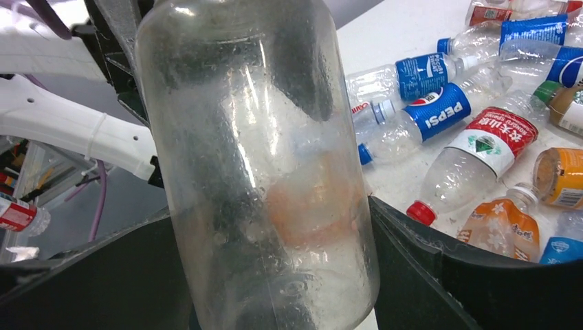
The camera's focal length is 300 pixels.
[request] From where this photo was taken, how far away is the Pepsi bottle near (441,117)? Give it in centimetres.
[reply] roughly 41.4 centimetres
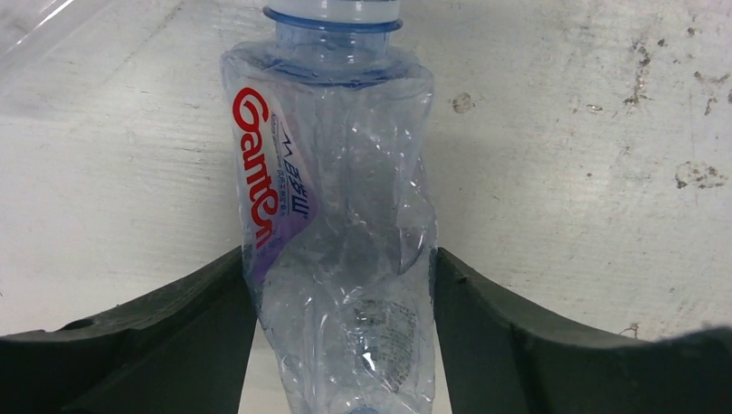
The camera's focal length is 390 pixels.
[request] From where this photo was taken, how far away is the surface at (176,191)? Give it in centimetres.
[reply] roughly 13.8 centimetres
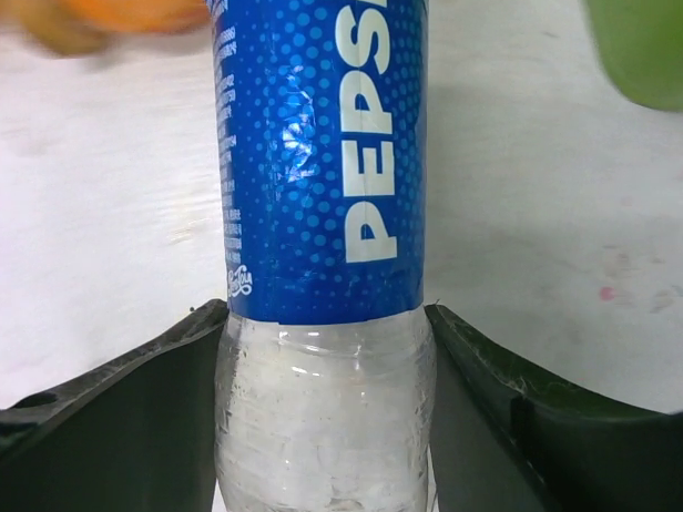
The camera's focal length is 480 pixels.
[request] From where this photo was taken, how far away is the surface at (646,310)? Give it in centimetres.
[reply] roughly 18.4 centimetres
